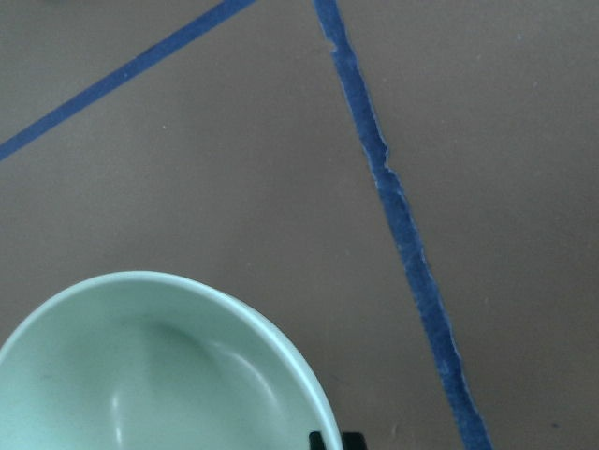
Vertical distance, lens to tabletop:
17.4 cm
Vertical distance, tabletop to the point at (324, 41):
0.0 cm
